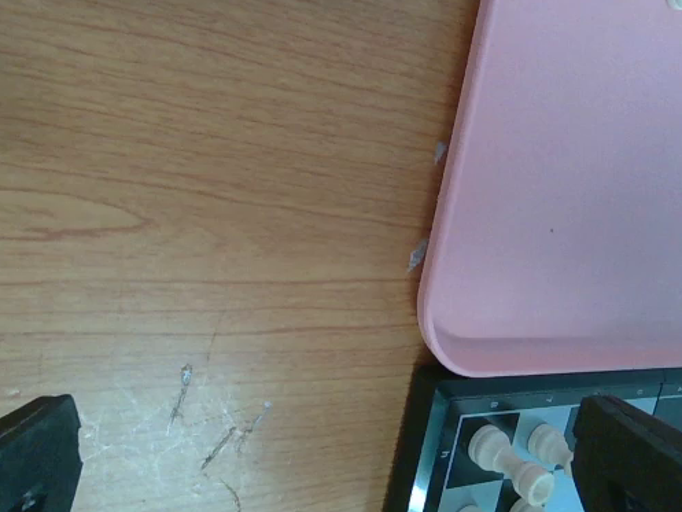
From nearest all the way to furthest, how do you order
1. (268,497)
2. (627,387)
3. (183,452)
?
(183,452)
(268,497)
(627,387)

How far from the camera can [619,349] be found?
0.261 meters

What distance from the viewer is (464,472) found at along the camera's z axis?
222 millimetres

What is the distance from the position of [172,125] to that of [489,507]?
20.1cm

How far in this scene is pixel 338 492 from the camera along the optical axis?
0.216 meters

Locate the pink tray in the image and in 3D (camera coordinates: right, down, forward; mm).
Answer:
(603, 179), at (114, -33, 234)

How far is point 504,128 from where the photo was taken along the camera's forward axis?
0.203 metres

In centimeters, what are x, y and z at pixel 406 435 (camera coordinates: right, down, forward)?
(2.6, 7.2, 21.9)

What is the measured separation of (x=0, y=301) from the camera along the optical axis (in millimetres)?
143

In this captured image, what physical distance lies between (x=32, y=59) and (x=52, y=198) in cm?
3.6

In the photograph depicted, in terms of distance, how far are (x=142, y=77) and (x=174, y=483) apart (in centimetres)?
13.2

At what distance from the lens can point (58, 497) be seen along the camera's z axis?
8.7 cm

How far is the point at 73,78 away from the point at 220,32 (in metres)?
0.042

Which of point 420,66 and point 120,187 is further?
point 420,66

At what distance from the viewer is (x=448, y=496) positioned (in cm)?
22.1

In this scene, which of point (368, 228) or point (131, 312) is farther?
point (368, 228)

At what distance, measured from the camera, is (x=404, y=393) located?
0.715 feet

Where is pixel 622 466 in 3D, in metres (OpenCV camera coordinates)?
(0.043, 0.032, 0.084)

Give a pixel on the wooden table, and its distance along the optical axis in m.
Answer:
(163, 179), 0.154 m
